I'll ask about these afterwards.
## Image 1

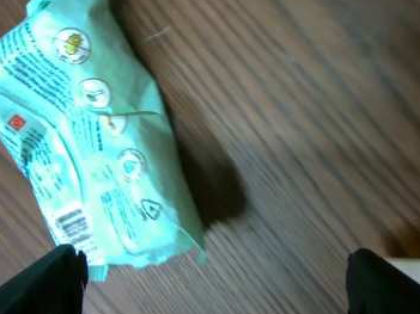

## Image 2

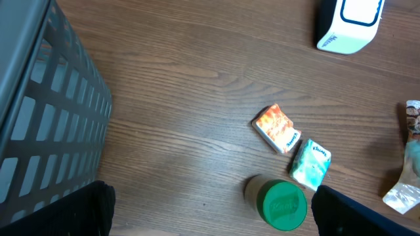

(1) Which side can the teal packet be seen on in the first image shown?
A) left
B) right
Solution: A)
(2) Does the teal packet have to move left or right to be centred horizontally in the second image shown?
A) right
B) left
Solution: B)
